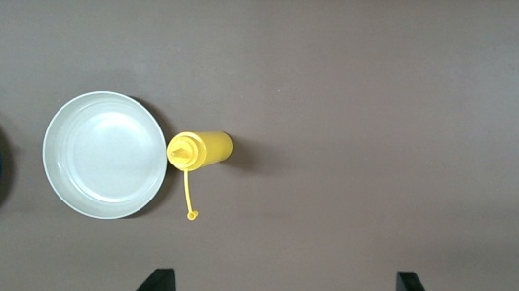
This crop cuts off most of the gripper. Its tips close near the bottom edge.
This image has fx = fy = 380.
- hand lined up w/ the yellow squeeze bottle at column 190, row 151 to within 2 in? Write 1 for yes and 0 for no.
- 0
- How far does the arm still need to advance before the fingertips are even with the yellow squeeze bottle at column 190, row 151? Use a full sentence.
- The approach depth from the fingertips to the yellow squeeze bottle at column 190, row 151 is about 285 mm.
